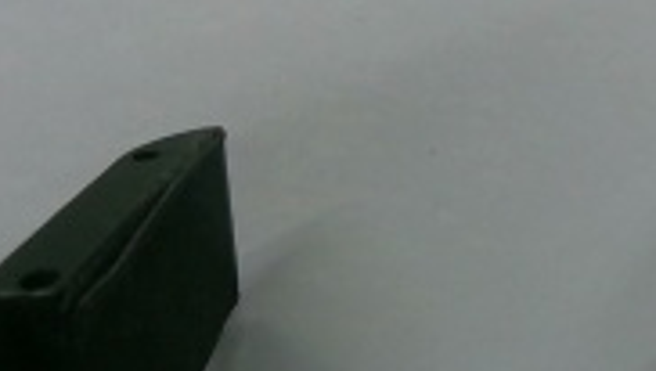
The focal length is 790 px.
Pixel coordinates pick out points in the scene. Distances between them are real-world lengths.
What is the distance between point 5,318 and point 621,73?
9.3cm

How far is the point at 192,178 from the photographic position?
86 millimetres

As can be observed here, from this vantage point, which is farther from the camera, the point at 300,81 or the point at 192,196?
the point at 300,81

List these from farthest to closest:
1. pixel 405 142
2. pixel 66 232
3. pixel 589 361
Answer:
pixel 405 142 → pixel 589 361 → pixel 66 232

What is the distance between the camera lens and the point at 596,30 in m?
0.125

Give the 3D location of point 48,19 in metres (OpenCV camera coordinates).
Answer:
(-0.047, -0.029, 0.142)

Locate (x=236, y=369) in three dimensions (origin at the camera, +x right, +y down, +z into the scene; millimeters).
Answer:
(-11, 24, 108)

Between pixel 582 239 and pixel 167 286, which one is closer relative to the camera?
pixel 167 286

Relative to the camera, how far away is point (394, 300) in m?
0.108

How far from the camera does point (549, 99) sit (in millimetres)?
120

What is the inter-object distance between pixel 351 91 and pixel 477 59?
0.021 meters

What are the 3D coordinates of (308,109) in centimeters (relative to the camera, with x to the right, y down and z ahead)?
(-0.3, -1.2, 12.5)

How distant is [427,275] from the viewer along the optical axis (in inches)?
4.30

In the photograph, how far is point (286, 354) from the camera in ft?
0.353

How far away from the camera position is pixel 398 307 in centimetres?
10.8

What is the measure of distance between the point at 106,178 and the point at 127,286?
0.015m

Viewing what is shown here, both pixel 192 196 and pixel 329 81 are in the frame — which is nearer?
pixel 192 196

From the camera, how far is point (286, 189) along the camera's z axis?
11.9cm

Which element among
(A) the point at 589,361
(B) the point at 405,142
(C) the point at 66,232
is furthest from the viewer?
(B) the point at 405,142

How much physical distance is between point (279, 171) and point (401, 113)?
2.1 cm

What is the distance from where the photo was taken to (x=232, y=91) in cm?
12.9

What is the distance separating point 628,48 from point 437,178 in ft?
0.130

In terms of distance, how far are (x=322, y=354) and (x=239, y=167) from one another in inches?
1.26
